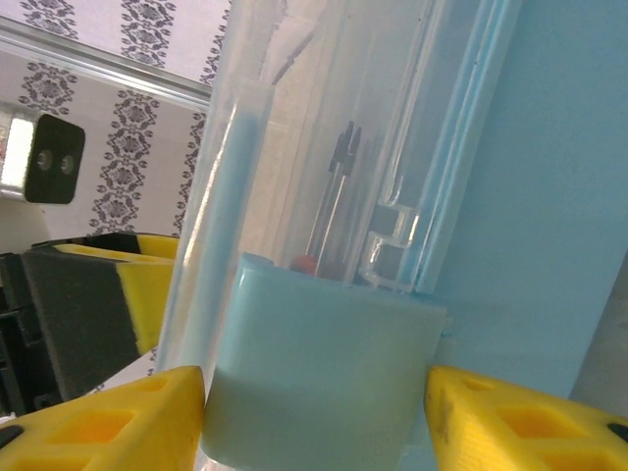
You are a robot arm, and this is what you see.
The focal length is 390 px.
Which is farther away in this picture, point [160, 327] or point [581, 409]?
Point [160, 327].
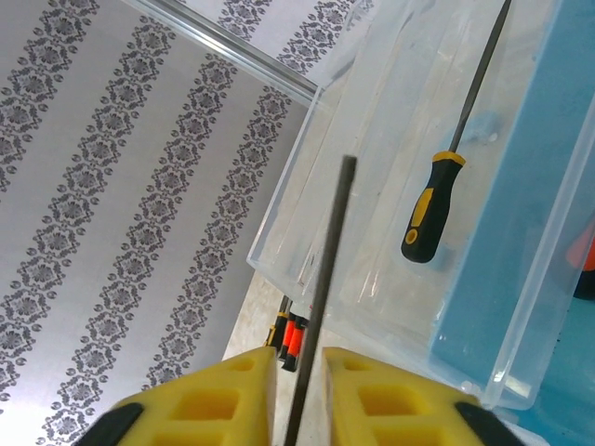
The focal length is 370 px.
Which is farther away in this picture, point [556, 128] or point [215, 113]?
Point [215, 113].
